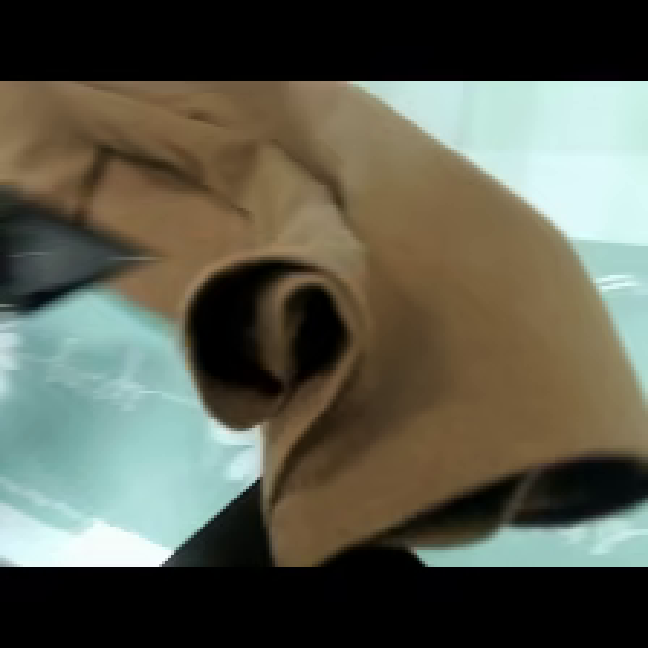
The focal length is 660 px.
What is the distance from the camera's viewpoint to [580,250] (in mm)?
333

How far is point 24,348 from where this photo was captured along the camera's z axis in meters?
0.554

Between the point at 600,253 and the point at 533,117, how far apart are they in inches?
3.04

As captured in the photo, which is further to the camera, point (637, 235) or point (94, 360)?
point (94, 360)

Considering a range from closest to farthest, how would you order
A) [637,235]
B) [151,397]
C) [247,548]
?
[247,548] → [637,235] → [151,397]

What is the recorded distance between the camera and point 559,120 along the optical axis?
0.332 metres

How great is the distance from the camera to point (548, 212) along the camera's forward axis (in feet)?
1.111

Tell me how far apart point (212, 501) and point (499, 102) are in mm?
306

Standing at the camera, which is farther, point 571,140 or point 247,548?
point 571,140

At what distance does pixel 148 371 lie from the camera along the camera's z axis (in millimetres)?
484

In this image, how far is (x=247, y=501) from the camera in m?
0.167

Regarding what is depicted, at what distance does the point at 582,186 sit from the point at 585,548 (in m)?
0.180

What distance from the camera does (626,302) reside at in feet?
1.064

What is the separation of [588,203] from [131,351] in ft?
1.043

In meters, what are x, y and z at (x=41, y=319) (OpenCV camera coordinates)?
(-0.196, -0.033, 0.544)

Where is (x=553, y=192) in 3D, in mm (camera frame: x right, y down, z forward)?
(138, -85, 336)

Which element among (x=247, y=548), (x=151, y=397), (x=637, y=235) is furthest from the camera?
(x=151, y=397)

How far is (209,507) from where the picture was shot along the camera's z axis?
463 millimetres

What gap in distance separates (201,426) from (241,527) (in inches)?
12.49

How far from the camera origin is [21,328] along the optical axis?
1.824 feet

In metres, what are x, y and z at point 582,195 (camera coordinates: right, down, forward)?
(0.150, -0.082, 0.330)

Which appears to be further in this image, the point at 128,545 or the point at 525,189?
the point at 128,545

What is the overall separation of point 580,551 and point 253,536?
0.252 metres
